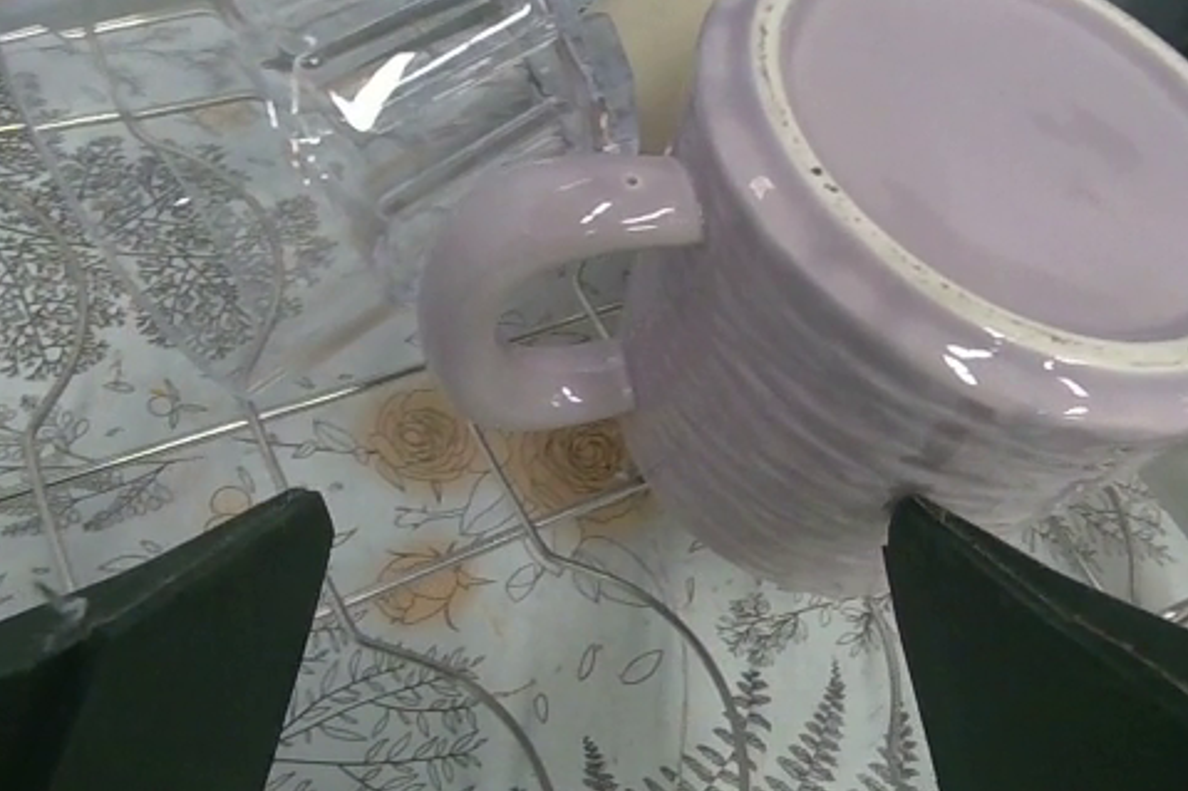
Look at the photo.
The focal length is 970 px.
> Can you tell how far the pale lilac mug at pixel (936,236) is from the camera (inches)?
I'd estimate 5.1in.
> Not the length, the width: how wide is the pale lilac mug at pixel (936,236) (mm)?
About 83mm across.
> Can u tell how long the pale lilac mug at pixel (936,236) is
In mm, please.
Around 119mm long.
